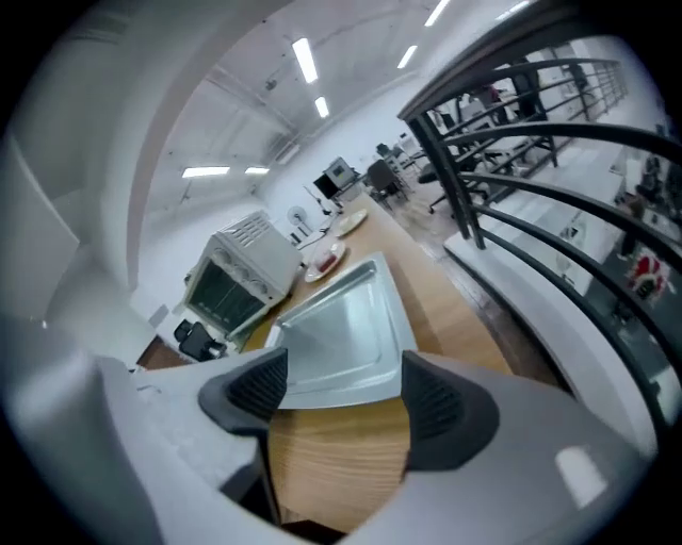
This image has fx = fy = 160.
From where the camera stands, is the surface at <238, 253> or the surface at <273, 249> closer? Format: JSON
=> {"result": "surface at <238, 253>"}
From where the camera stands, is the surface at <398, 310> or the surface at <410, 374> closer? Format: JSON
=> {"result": "surface at <410, 374>"}
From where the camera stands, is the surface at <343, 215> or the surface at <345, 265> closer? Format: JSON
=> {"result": "surface at <345, 265>"}
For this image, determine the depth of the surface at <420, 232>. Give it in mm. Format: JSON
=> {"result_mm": 1580}
